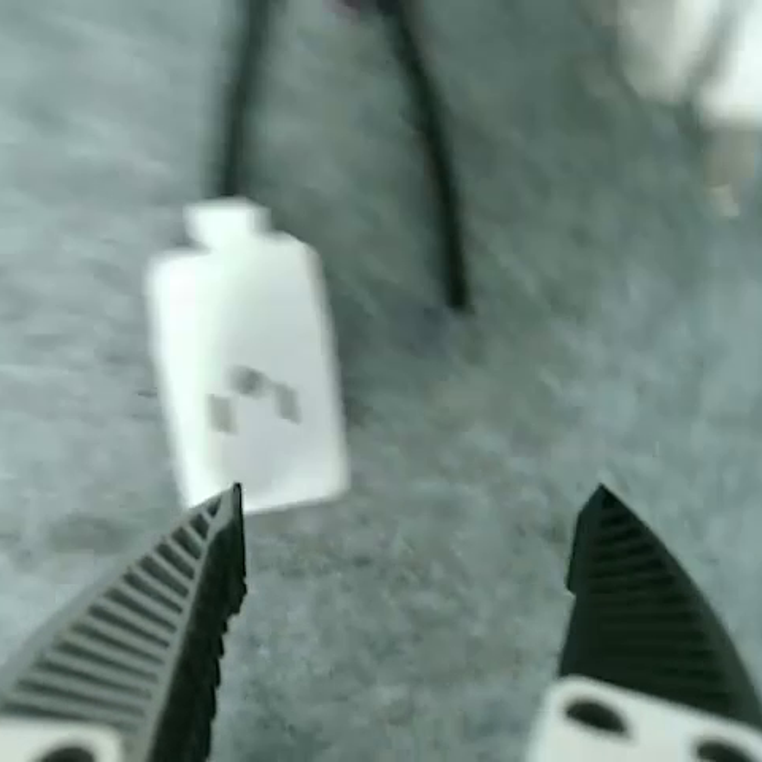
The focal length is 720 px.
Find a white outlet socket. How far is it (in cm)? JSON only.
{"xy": [246, 397], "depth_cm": 13.1}
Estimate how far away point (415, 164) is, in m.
0.125
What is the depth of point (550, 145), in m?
0.124
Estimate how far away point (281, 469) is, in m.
0.137
